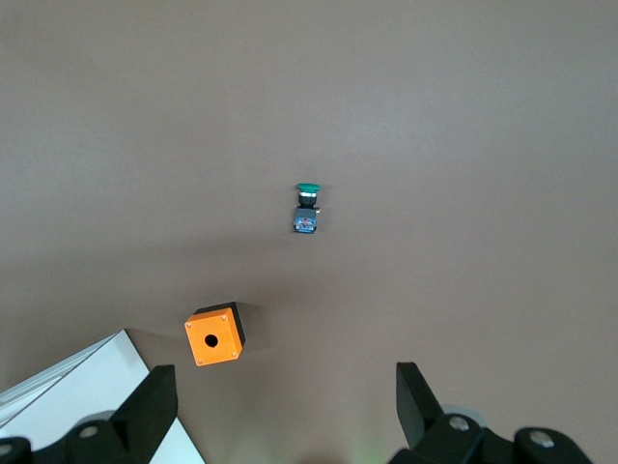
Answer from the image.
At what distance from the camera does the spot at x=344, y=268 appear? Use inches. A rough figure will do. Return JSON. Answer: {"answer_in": 25}
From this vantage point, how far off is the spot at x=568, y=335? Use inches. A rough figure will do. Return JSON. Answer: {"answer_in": 26}
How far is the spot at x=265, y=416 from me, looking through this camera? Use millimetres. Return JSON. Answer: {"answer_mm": 695}
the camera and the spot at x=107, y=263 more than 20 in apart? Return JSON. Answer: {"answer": true}
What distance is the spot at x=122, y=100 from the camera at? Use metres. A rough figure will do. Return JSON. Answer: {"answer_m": 0.61}
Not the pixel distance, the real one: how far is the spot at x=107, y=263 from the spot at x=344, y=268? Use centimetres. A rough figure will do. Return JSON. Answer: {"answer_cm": 42}
